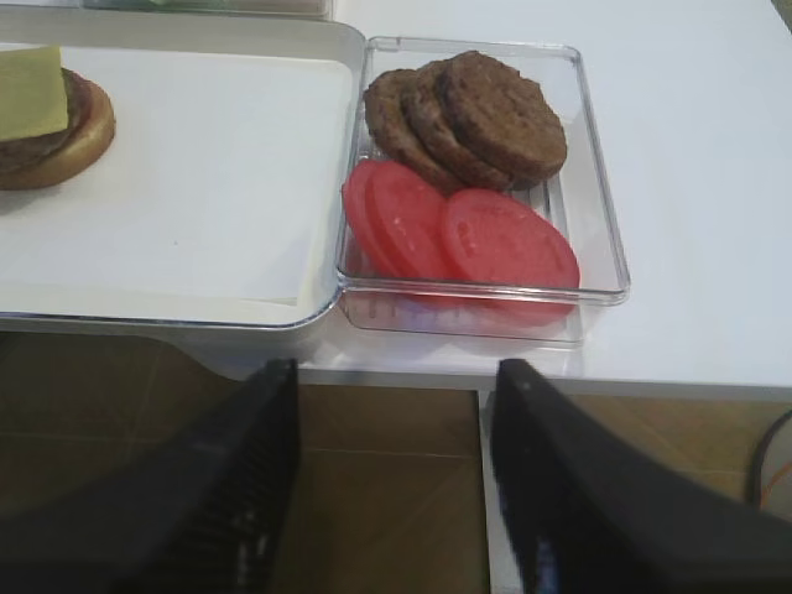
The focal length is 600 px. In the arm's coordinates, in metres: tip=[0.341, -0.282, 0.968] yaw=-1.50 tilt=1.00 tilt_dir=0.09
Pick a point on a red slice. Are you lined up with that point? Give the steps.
Red slice: pixel (355, 186)
Spot straight below the gripper: (404, 559)
Offset right in the image ≈ -0.021 m
Offset up in the image ≈ 0.152 m
Image right, in the arm's axes = (cos(yaw), sin(yaw)) = (cos(-1.50), sin(-1.50)) = (0.071, -0.997)
Image up, in the arm's axes = (-sin(yaw), cos(yaw)) = (0.997, 0.071)
Move = offset right * image right + offset up * image up = -0.021 * (0.071, -0.997) + 0.152 * (0.997, 0.071) = (0.150, 0.032) m
Goal = tip + move = (0.341, -0.282) + (0.150, 0.032) = (0.491, -0.250) m
Distance to move = sqrt(0.150^2 + 0.032^2) = 0.153 m
Lined up (within 0.02 m)? 0.153 >= 0.02, so no
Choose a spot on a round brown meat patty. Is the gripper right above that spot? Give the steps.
Round brown meat patty: pixel (499, 114)
Spot straight below the gripper: (404, 559)
Offset right in the image ≈ 0.055 m
Offset up in the image ≈ 0.223 m
Image right, in the arm's axes = (cos(yaw), sin(yaw)) = (cos(-1.50), sin(-1.50)) = (0.071, -0.997)
Image up, in the arm's axes = (-sin(yaw), cos(yaw)) = (0.997, 0.071)
Move = offset right * image right + offset up * image up = 0.055 * (0.071, -0.997) + 0.223 * (0.997, 0.071) = (0.226, -0.039) m
Goal = tip + move = (0.341, -0.282) + (0.226, -0.039) = (0.567, -0.321) m
Distance to move = sqrt(0.226^2 + (-0.039)^2) = 0.229 m
Lined up (within 0.02 m)? 0.229 >= 0.02, so no
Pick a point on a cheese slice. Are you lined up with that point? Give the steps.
Cheese slice: pixel (34, 105)
Spot straight below the gripper: (404, 559)
Offset right in the image ≈ -0.204 m
Offset up in the image ≈ 0.224 m
Image right, in the arm's axes = (cos(yaw), sin(yaw)) = (cos(-1.50), sin(-1.50)) = (0.071, -0.997)
Image up, in the arm's axes = (-sin(yaw), cos(yaw)) = (0.997, 0.071)
Move = offset right * image right + offset up * image up = -0.204 * (0.071, -0.997) + 0.224 * (0.997, 0.071) = (0.209, 0.219) m
Goal = tip + move = (0.341, -0.282) + (0.209, 0.219) = (0.550, -0.063) m
Distance to move = sqrt(0.209^2 + 0.219^2) = 0.303 m
Lined up (within 0.02 m)? 0.303 >= 0.02, so no
